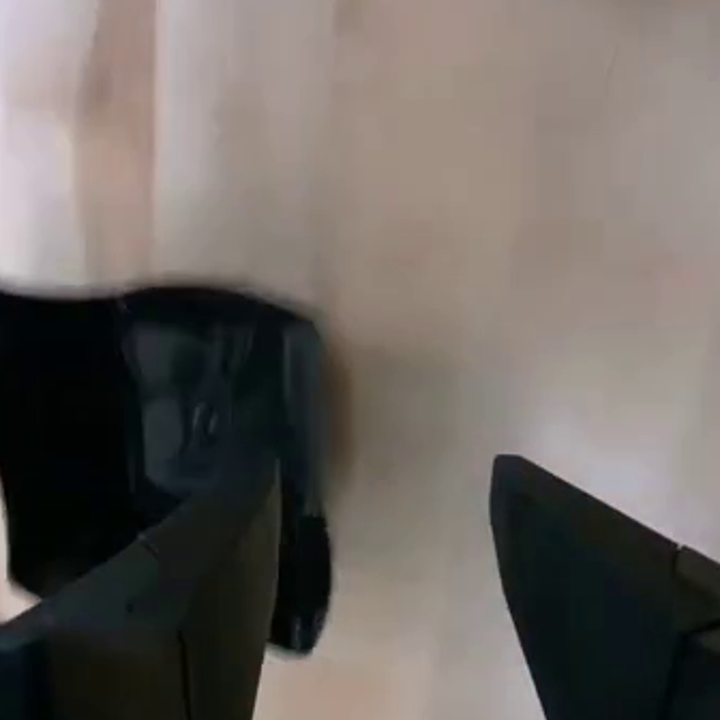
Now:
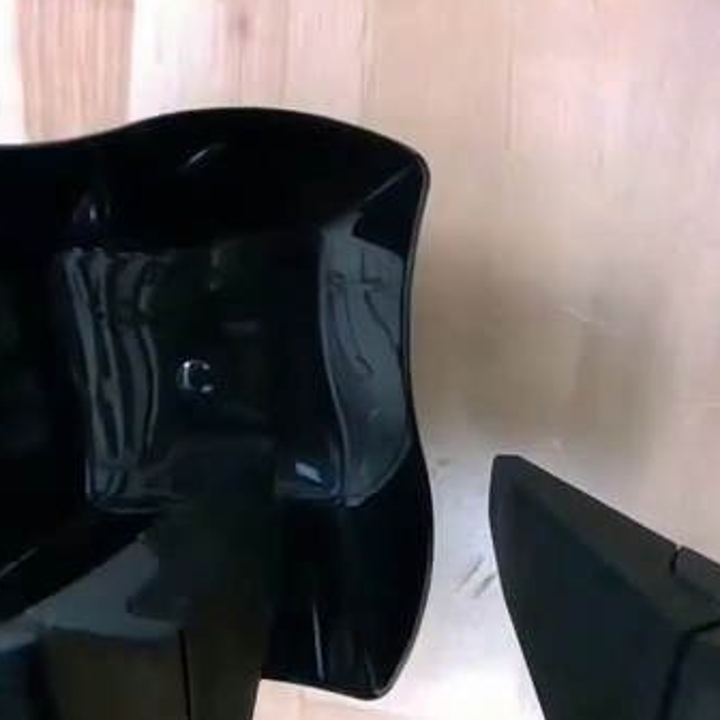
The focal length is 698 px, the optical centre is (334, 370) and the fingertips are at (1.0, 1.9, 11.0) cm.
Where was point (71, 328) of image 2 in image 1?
[126, 390]
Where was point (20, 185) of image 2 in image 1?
[79, 322]
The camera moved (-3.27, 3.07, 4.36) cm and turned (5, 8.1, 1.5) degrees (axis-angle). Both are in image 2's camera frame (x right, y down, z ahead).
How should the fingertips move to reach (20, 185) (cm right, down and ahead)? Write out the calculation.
In image 1: (79, 322)
Lens distortion: small
Without the rotation = (79, 322) rotated by (-5, -8.1, -1.5) degrees = (-40, 390)
Disparity in y = 390 - 185 = 205 px
Pixels from centre = 390 - 370 = 20 px
Depth = (focal length × move down - pixels from centre × move ahead) / disparity = (698 × 3.07 - 20 × 4.36) / 205 = (2142.86 - 87.2) / 205 = 2055.66 / 205 = 10.0 cm
Right of the camera = (x - centre x) × depth / focal length = (20 - 334) × 10.0 / 698 = -4.5 cm
Down from the camera = (y - centre y) × depth / focal length = (185 - 370) × 10.0 / 698 = -2.7 cm
From the fingertips = (right, down, depth) - fingertips = (-4.5, -2.7, 10.0) - (1.0, 1.9, 11.0) = (-5.5, -4.6, -1.0) cm
Between the fingers? no
